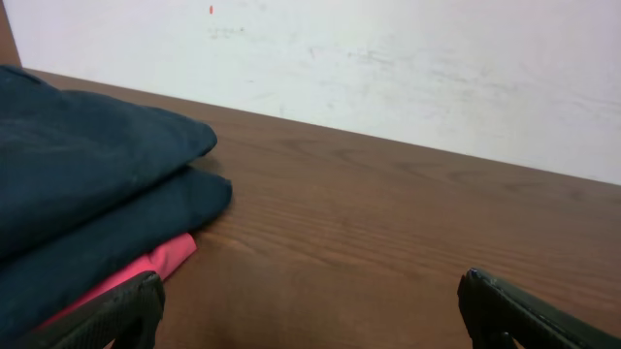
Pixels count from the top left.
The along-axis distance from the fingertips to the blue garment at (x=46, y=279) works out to 69 mm.
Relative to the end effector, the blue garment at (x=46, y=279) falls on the left.
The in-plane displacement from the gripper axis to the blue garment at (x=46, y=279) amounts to 159 mm left and 67 mm down.
